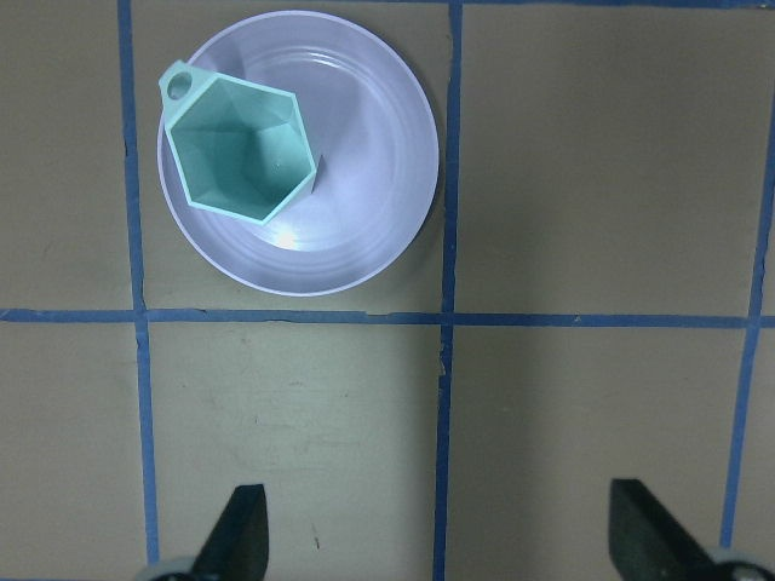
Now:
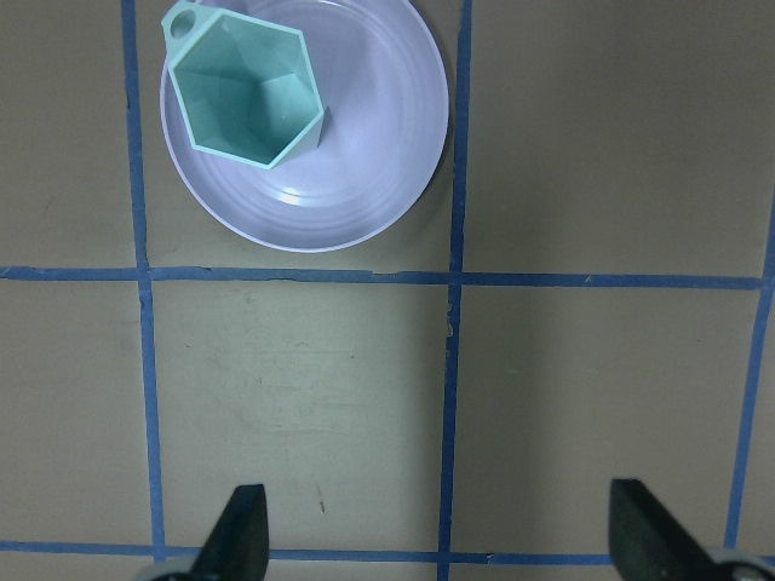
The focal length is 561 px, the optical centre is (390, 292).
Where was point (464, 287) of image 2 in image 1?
[456, 327]
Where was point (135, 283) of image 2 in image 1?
[131, 325]
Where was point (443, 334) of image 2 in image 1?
[436, 373]
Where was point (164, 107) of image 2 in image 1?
[161, 157]
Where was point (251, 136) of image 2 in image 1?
[246, 183]
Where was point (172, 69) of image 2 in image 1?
[169, 130]
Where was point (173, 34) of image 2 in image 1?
[170, 94]
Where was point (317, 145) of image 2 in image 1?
[312, 192]
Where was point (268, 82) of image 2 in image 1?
[263, 132]
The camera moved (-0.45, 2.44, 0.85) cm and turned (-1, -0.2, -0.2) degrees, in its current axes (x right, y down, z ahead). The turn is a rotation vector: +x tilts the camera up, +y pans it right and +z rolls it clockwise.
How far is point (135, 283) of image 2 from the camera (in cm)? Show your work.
In image 1: (131, 325)
Lens distortion: small
Without the rotation = (131, 325) rotated by (1, 0.2, 0.2) degrees = (133, 314)
Shift in y = 314 - 283 = 31 px
Pixels from centre = 314 - 292 = 22 px
Depth = (focal length * move down - pixels from centre * move ahead) / shift = (561 * 2.44 - 22 * 0.85) / 31 = (1368.84 - 18.7) / 31 = 1350.14 / 31 = 43.6 cm
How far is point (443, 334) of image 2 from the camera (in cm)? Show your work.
In image 1: (436, 373)
Lens distortion: small
Without the rotation = (436, 373) rotated by (1, 0.2, 0.2) degrees = (438, 363)
Shift in y = 363 - 334 = 29 px
Pixels from centre = 363 - 292 = 71 px
Depth = (focal length * move down - pixels from centre * move ahead) / shift = (561 * 2.44 - 71 * 0.85) / 29 = (1368.84 - 60.35) / 29 = 1308.49 / 29 = 45.1 cm
